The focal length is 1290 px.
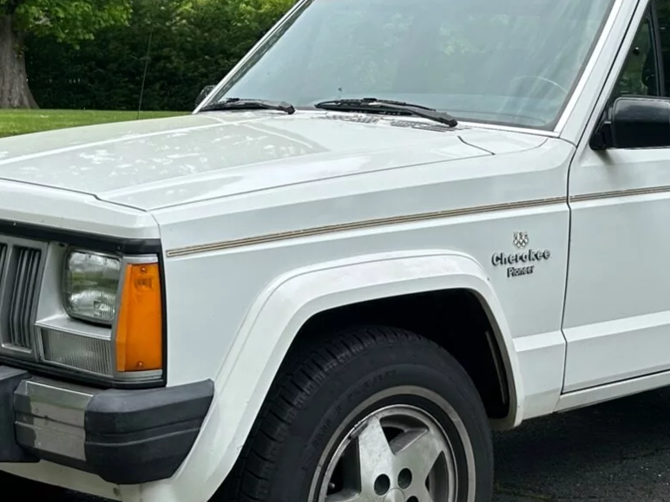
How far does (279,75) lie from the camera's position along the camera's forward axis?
4873 millimetres

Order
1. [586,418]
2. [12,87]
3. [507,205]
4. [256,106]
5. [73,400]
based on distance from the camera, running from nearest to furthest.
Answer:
[73,400], [507,205], [256,106], [586,418], [12,87]

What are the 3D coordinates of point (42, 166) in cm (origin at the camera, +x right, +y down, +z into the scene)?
(-82, -24, 366)

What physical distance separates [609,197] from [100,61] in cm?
3298

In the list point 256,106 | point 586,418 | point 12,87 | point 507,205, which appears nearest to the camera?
point 507,205

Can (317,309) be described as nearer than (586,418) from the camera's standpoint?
Yes

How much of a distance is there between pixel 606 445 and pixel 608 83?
2014mm

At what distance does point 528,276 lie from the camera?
12.6 feet

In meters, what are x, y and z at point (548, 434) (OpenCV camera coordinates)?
(0.95, 0.81, 5.71)

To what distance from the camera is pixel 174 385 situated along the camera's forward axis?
3.13 meters

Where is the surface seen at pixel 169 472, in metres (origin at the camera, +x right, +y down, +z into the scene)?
(-0.39, 0.53, 3.11)

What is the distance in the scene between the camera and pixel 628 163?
162 inches

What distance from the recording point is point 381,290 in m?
3.44

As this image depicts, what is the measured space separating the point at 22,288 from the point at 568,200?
166cm

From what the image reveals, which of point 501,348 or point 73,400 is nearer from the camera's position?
point 73,400

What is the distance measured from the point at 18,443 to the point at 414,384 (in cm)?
104

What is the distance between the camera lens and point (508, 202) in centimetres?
378

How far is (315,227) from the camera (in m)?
3.37

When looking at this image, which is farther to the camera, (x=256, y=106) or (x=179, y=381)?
(x=256, y=106)

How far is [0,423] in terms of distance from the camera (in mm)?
3226

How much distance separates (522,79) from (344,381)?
4.49 feet

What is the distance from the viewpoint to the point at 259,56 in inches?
201

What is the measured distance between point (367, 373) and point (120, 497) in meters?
0.70
